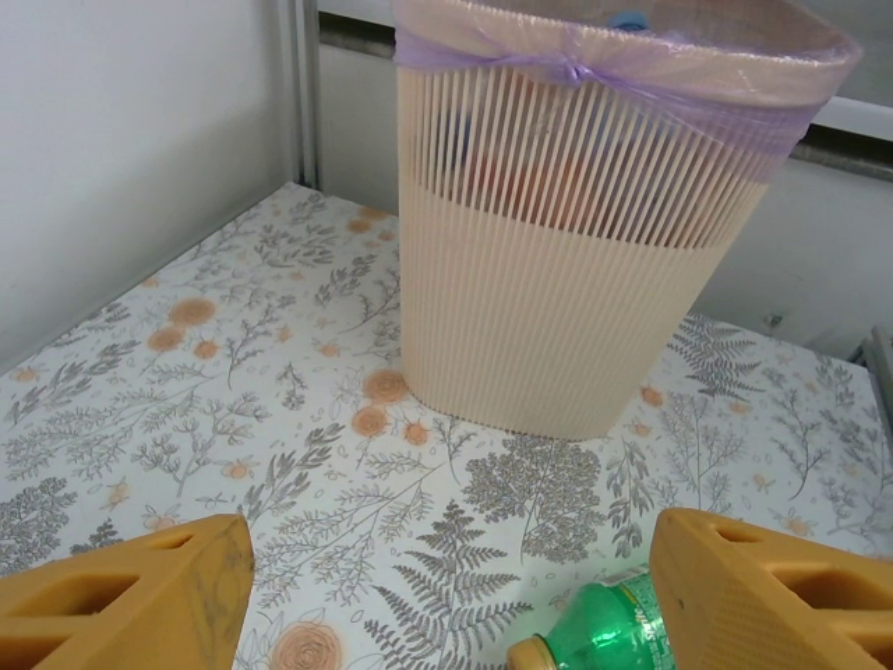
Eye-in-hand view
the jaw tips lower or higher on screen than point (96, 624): Higher
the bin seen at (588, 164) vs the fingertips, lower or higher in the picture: Higher
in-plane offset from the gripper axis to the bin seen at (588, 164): Right: 72 millimeters / up: 30 millimeters
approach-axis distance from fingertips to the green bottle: 125 millimeters
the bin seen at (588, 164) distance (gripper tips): 239 millimeters
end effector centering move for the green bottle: Right: 86 millimeters / down: 192 millimeters
